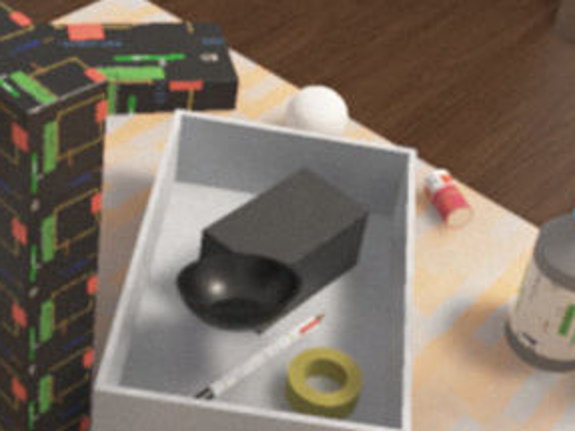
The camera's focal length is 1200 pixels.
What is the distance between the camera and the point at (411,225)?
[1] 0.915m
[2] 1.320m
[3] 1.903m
[1] 0.915m
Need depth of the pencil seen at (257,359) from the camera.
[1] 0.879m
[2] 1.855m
[1] 0.879m
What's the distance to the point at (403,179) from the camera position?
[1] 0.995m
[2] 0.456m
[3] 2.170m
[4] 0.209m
[1] 0.995m
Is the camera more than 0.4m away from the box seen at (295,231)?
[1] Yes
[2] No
[1] Yes
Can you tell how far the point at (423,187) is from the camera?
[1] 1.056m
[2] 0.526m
[1] 1.056m
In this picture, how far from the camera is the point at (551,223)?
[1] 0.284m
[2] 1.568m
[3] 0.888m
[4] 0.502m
[3] 0.888m
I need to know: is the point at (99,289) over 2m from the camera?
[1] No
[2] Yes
[1] No
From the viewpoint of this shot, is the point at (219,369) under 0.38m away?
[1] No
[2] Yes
[1] No
